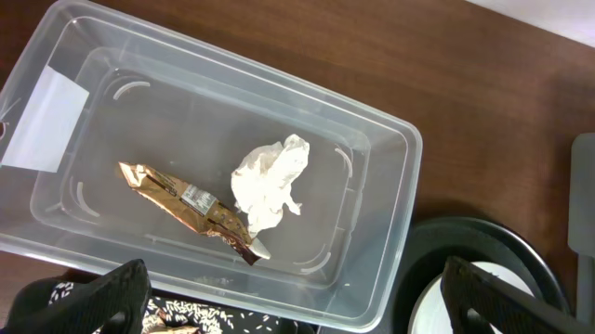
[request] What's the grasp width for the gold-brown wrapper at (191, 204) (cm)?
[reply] 3.7
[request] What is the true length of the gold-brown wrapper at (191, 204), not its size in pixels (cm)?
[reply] 13.9
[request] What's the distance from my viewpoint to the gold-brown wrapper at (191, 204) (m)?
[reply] 0.299
